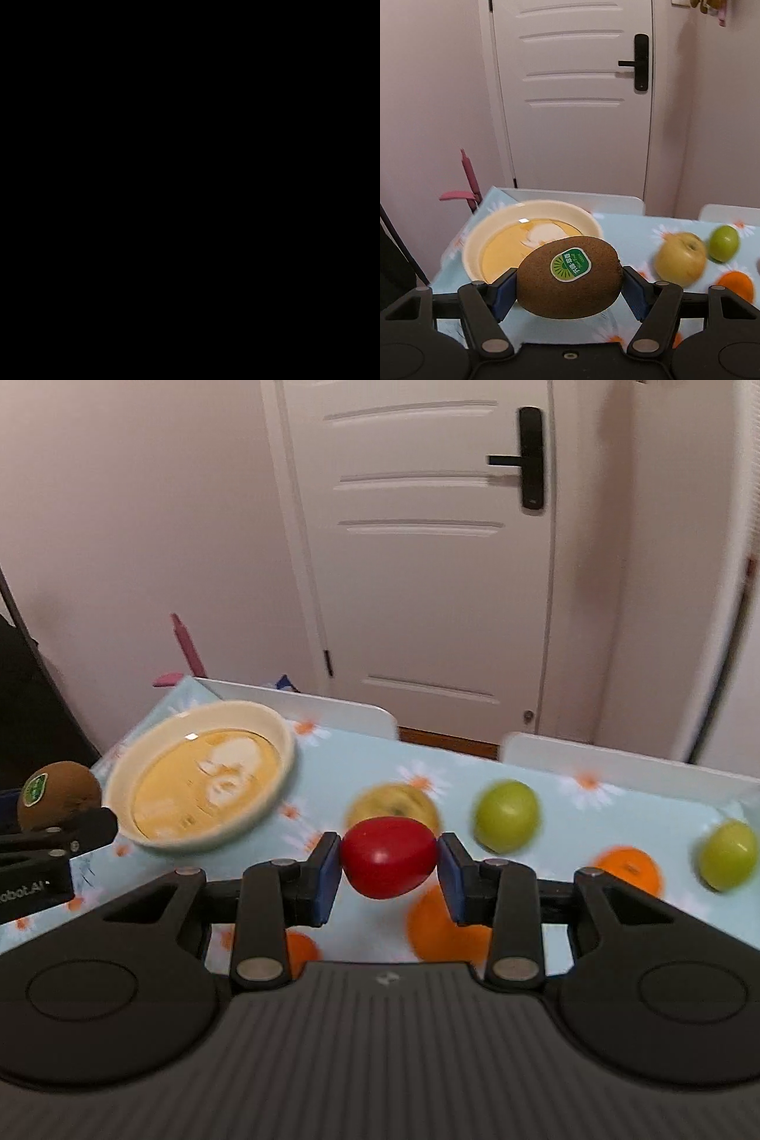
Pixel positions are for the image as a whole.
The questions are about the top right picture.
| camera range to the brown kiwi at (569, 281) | 12.0cm. |
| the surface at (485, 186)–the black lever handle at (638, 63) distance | 97.9cm. |
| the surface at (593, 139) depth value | 128.8cm. |
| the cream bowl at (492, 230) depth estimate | 39.3cm. |
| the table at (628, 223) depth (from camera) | 41.5cm. |
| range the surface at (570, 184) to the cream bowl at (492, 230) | 107.7cm. |
